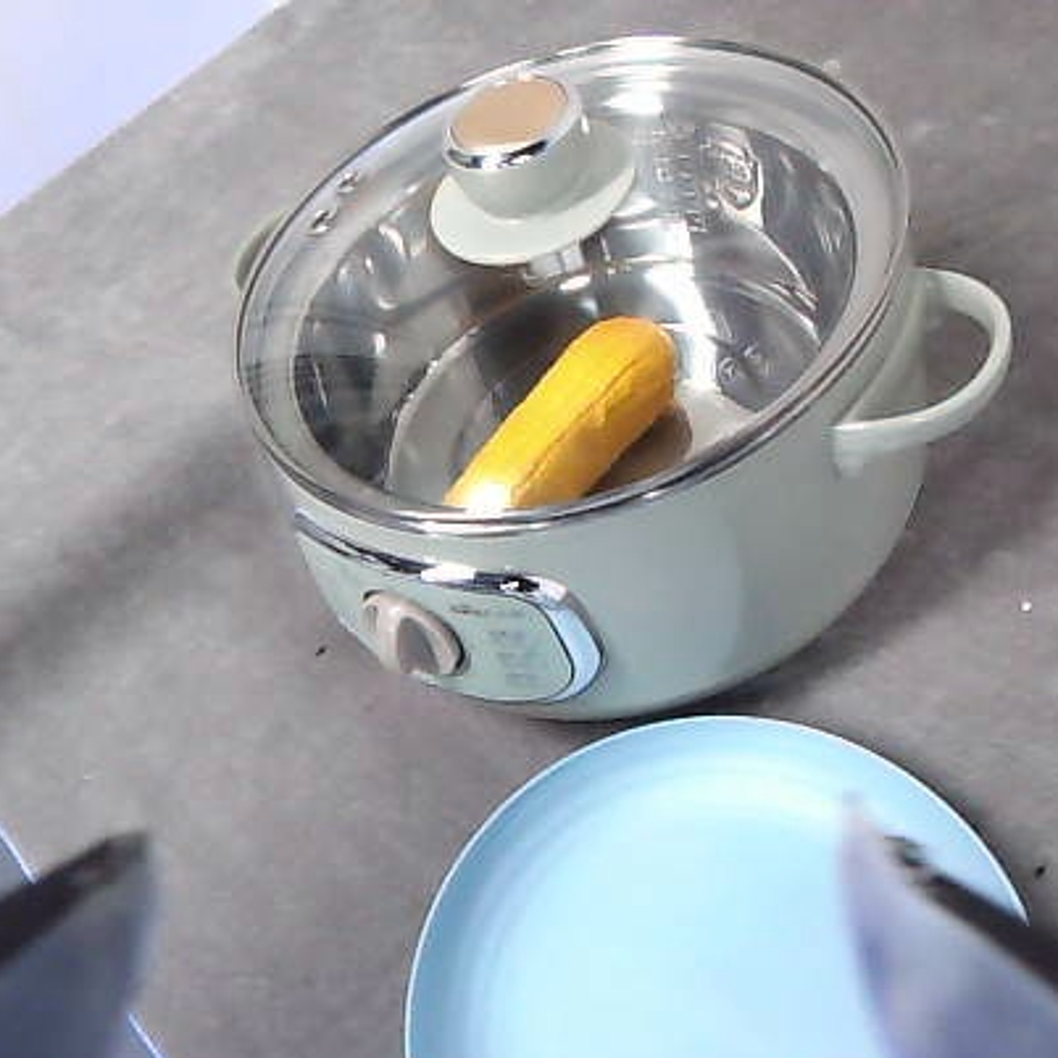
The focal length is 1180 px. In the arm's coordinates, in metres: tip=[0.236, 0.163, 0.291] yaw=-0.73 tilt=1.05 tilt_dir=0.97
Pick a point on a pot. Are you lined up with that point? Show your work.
Pot: at (698, 185)
Going straight down, the gripper lands: below the image
Offset right in the image ≈ 0.043 m
Offset up in the image ≈ 0.366 m
Image right, in the arm's axes = (cos(yaw), sin(yaw)) = (cos(-0.73), sin(-0.73)) = (0.745, -0.667)
Image up, in the arm's axes = (-sin(yaw), cos(yaw)) = (0.667, 0.745)
Move = offset right * image right + offset up * image up = 0.043 * (0.745, -0.667) + 0.366 * (0.667, 0.745) = (0.276, 0.244) m
New position = tip + move = (0.236, 0.163) + (0.276, 0.244) = (0.512, 0.407) m
Length of the move = sqrt(0.276^2 + 0.244^2) = 0.368 m
Lined up (within 0.02 m)? 0.368 >= 0.02, so no
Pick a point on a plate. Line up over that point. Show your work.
Plate: at (638, 1019)
Going straight down, the gripper lands: below the image
Offset right in the image ≈ -0.016 m
Offset up in the image ≈ 0.078 m
Image right, in the arm's axes = (cos(yaw), sin(yaw)) = (cos(-0.73), sin(-0.73)) = (0.745, -0.667)
Image up, in the arm's axes = (-sin(yaw), cos(yaw)) = (0.667, 0.745)
Move = offset right * image right + offset up * image up = -0.016 * (0.745, -0.667) + 0.078 * (0.667, 0.745) = (0.040, 0.069) m
New position = tip + move = (0.236, 0.163) + (0.040, 0.069) = (0.276, 0.232) m
Length of the move = sqrt(0.040^2 + 0.069^2) = 0.080 m
Lined up before the move (within 0.02 m)? 0.080 >= 0.02, so no
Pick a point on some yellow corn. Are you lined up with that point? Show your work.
Yellow corn: at (604, 393)
Going straight down, the gripper lands: below the image
Offset right in the image ≈ -0.003 m
Offset up in the image ≈ 0.282 m
Image right, in the arm's axes = (cos(yaw), sin(yaw)) = (cos(-0.73), sin(-0.73)) = (0.745, -0.667)
Image up, in the arm's axes = (-sin(yaw), cos(yaw)) = (0.667, 0.745)
Move = offset right * image right + offset up * image up = -0.003 * (0.745, -0.667) + 0.282 * (0.667, 0.745) = (0.186, 0.212) m
New position = tip + move = (0.236, 0.163) + (0.186, 0.212) = (0.422, 0.375) m
Length of the move = sqrt(0.186^2 + 0.212^2) = 0.282 m
Lined up (within 0.02 m)? 0.282 >= 0.02, so no
